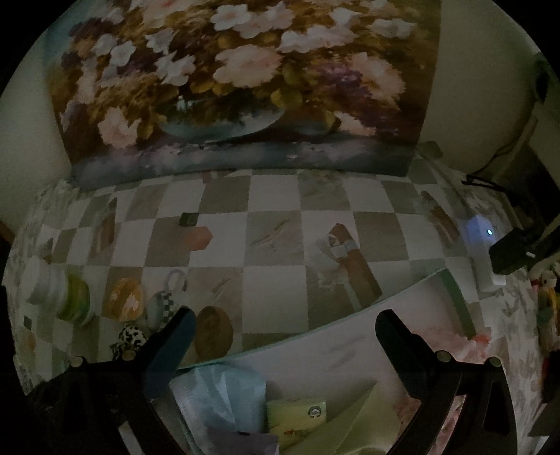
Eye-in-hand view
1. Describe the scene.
A dark two-fingered gripper reaches over a table with a checkered cover. Several small objects are spread across the table, and an open white box in front holds soft, colourful items. A large floral picture stands at the back.
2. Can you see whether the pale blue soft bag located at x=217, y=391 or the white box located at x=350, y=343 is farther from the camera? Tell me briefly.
The white box is farther.
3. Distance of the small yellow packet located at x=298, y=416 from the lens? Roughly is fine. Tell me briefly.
About 0.13 m.
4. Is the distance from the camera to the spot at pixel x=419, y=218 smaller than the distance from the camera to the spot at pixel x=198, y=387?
no
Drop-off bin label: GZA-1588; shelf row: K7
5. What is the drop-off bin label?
The drop-off bin label is GZA-1588.
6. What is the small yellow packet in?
The open white box.
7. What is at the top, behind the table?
It is a panel with a picture of pale flowers and leaves.
